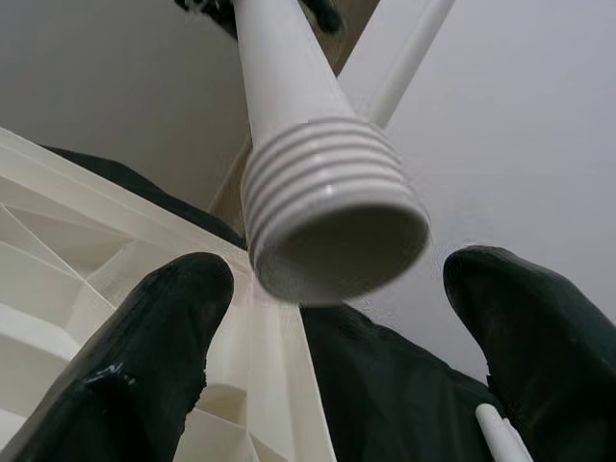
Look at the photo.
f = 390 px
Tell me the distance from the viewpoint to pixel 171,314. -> 0.069m
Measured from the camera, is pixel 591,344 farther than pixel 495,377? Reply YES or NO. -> NO
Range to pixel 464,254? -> 0.095m
